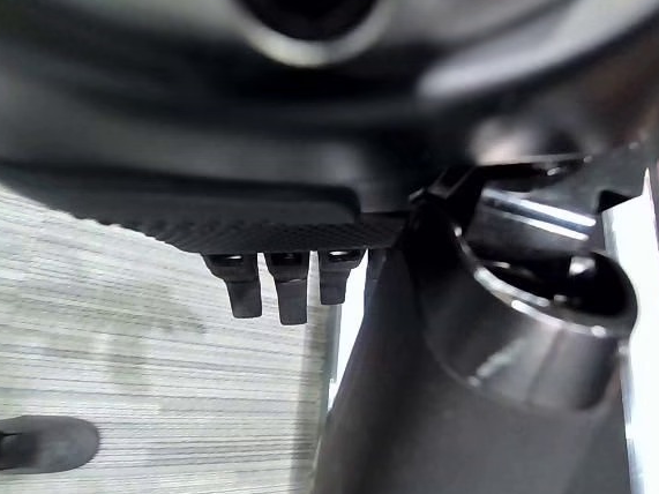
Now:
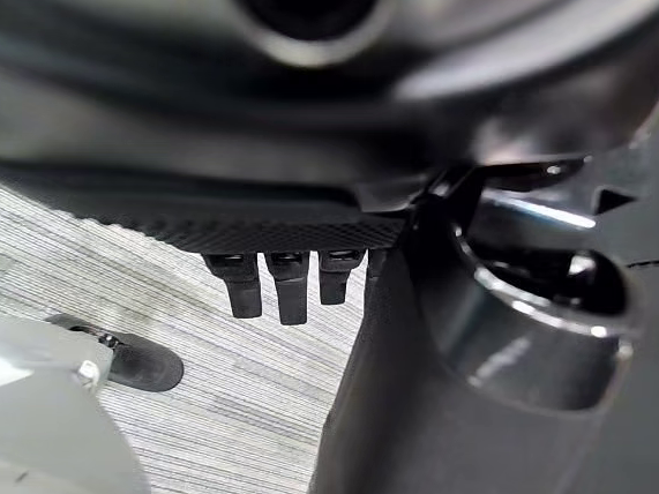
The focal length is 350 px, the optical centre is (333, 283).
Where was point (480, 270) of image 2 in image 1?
on the gripper
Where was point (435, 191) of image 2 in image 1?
on the gripper
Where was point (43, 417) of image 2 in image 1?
out of view
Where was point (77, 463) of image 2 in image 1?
out of view
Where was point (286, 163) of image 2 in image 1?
on the gripper
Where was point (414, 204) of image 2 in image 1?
on the gripper
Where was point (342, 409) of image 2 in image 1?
on the gripper
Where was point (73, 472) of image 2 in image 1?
out of view
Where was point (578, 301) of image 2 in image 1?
on the gripper
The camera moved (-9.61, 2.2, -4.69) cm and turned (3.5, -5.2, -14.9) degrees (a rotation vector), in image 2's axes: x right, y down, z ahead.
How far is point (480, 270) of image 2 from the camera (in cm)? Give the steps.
In image 1: it moves with the camera, so can't triangulate
Depth ≈ 5.2 cm
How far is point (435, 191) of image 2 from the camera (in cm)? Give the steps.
In image 1: it moves with the camera, so can't triangulate
Depth ≈ 6.1 cm
